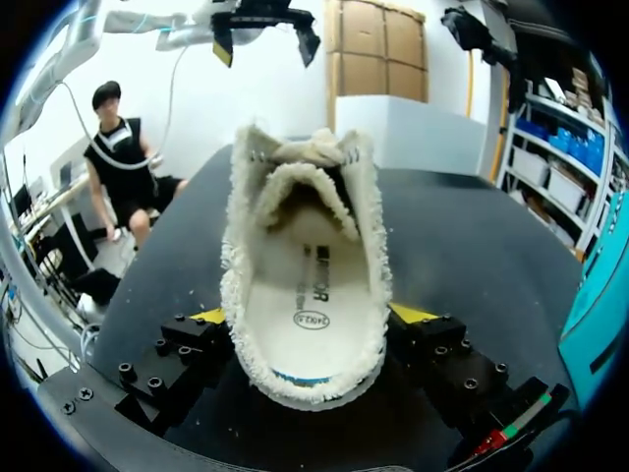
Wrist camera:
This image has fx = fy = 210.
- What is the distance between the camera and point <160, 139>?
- 118.1 centimetres
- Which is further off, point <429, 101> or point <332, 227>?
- Point <429, 101>
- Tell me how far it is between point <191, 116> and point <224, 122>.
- 28.1 centimetres
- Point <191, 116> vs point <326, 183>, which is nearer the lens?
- Point <326, 183>
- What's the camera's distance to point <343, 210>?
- 12.6 centimetres
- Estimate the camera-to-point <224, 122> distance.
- 124.6 centimetres
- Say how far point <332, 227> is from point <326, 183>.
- 4.5 centimetres
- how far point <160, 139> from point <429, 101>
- 218.6 centimetres
